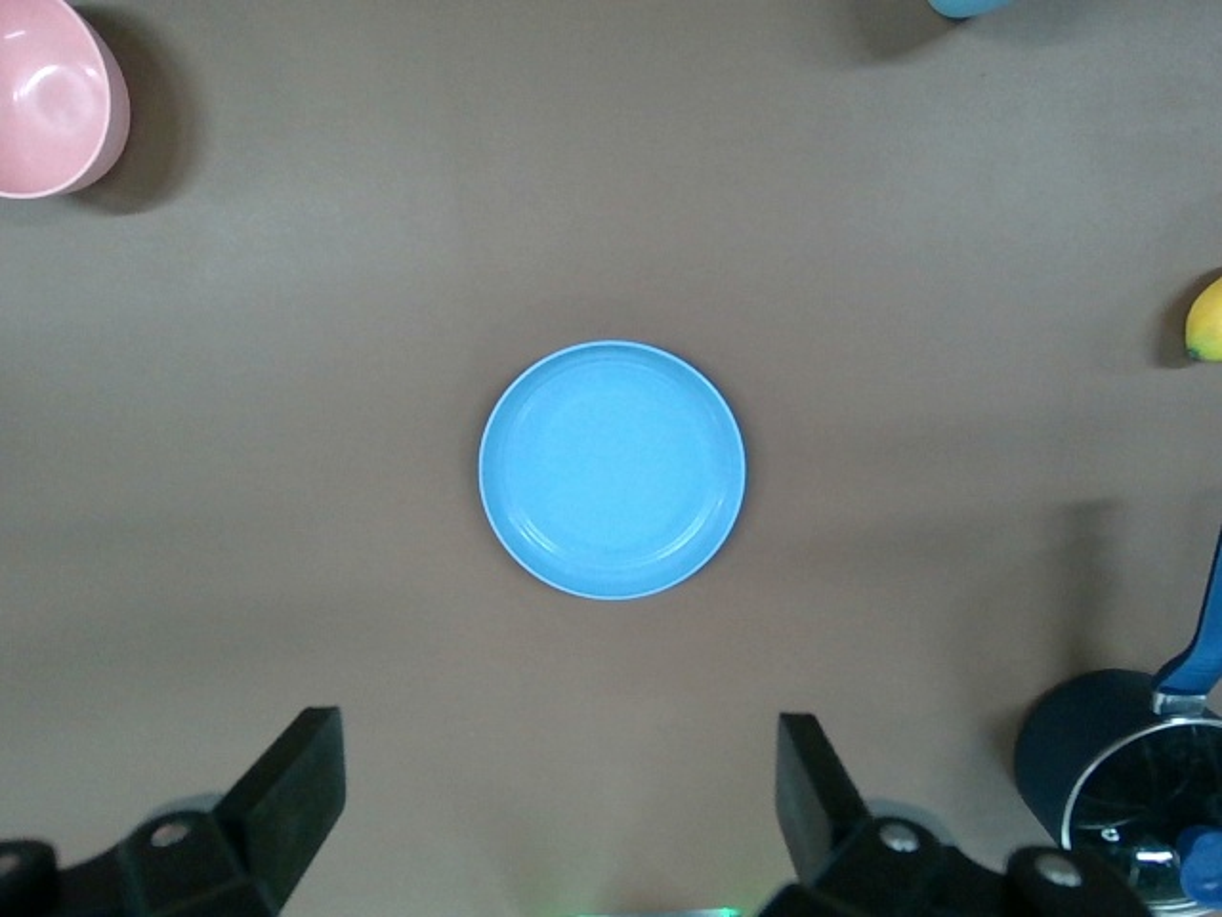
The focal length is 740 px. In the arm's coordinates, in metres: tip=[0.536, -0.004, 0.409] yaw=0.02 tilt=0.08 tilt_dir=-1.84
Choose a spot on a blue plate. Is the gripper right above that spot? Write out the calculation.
Blue plate: at (613, 459)
Where the gripper would land: (608, 436)
Gap right in the picture ≈ 0.004 m
Gap up in the picture ≈ -0.018 m
Picture right, in the arm's axes = (cos(yaw), sin(yaw)) = (cos(0.02), sin(0.02)) = (1.000, 0.020)
Picture up, in the arm's axes = (-sin(yaw), cos(yaw)) = (-0.020, 1.000)
Move = gap right · picture right + gap up · picture up = 0.004 · (1.000, 0.020) + (-0.018) · (-0.020, 1.000) = (0.004, -0.018) m
New position = tip + move = (0.536, -0.004) + (0.004, -0.018) = (0.540, -0.022) m
Distance to move = √(0.004² + (-0.018)²) = 0.018 m
Lined up (within 0.02 m)? 0.018 < 0.02, so yes
